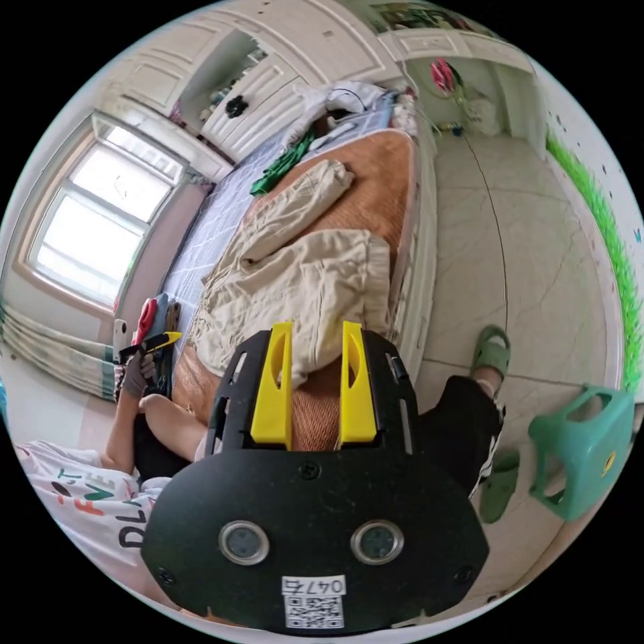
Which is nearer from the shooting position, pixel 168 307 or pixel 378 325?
pixel 378 325

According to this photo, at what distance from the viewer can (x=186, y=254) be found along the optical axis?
1.194 metres

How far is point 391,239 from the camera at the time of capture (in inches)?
9.75

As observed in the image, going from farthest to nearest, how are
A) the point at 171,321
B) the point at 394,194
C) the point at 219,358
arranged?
1. the point at 171,321
2. the point at 219,358
3. the point at 394,194

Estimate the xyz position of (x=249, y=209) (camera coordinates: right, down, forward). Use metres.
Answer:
(-0.301, -0.479, 0.638)

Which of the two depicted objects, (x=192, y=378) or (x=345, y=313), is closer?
(x=345, y=313)

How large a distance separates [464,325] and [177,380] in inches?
40.12

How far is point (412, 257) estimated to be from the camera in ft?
0.813

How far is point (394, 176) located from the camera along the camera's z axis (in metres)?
0.283

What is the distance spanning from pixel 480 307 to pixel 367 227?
554 millimetres

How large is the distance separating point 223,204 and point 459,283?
1.437m

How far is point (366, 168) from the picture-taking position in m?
0.328

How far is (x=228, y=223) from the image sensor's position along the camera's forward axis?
762 mm

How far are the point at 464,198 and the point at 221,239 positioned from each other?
117.9cm

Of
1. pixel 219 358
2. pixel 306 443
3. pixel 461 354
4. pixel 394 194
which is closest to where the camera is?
pixel 306 443

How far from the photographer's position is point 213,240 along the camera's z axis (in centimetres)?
81.8

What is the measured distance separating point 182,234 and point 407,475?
2.309m

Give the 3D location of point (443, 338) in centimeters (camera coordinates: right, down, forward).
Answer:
(41.2, 3.2, 57.8)

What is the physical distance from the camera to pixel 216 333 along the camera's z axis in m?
0.440

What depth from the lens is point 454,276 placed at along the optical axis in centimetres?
60.3

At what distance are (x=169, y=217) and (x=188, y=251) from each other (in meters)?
0.702

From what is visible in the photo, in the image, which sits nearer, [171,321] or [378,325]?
[378,325]

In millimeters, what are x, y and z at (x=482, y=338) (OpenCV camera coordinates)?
(507, 30, 481)
